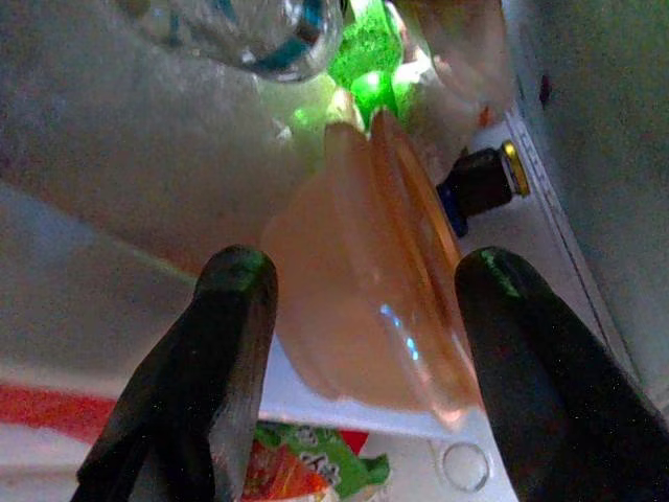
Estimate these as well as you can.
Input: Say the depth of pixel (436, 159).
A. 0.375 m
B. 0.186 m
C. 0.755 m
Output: A
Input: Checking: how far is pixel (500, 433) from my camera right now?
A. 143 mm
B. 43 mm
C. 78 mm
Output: C
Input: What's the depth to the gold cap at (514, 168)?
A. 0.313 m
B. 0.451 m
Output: B
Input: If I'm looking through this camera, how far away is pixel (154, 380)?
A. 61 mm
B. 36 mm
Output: A
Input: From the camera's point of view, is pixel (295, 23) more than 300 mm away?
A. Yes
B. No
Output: B
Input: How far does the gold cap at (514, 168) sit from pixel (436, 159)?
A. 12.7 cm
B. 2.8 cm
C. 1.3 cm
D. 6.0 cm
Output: A
